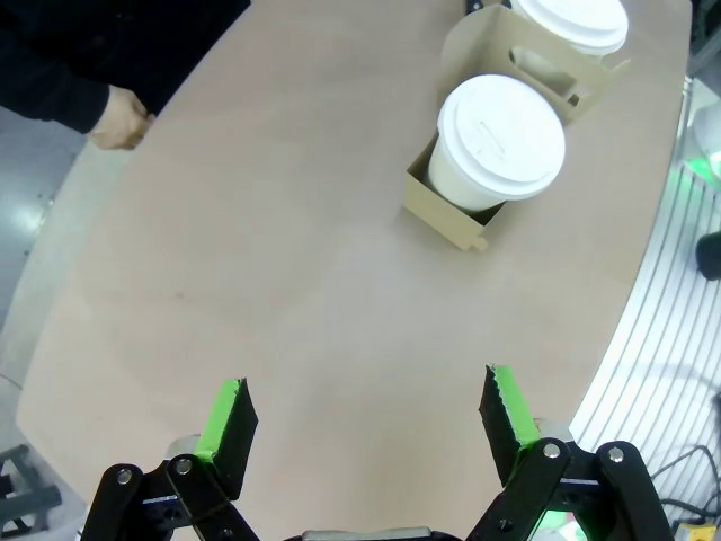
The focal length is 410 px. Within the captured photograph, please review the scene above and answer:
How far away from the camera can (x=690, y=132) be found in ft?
1.848

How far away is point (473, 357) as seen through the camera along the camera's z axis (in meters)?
0.402

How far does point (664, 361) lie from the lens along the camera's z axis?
514 mm

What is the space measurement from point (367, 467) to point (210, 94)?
480 mm

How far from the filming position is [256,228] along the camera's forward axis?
0.434 m

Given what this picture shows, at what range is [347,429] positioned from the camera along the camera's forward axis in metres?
0.398

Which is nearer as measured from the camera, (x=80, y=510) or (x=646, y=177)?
(x=646, y=177)

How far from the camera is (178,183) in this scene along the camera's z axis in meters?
0.448

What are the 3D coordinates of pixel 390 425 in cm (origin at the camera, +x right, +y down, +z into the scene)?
(3.1, 15.2, 39.7)

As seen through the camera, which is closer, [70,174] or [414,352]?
[414,352]

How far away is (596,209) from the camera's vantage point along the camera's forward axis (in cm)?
41.7

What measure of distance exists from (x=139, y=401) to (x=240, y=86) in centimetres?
40.4

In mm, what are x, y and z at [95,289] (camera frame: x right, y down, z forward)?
(-331, 16, 437)

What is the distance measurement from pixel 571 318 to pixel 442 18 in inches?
16.20

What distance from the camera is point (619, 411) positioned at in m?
0.509

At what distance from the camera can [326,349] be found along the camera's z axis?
1.350ft

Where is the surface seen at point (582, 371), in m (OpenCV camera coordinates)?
(0.244, 0.104, 0.394)

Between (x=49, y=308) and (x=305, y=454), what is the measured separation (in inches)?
66.34

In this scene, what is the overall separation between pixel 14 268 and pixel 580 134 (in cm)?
220.1

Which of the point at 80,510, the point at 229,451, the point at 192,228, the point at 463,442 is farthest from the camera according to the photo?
the point at 80,510

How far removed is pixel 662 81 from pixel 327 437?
66.9 centimetres

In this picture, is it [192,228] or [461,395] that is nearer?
[461,395]

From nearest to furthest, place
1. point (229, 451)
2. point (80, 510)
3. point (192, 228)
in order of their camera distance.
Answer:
point (229, 451) → point (192, 228) → point (80, 510)
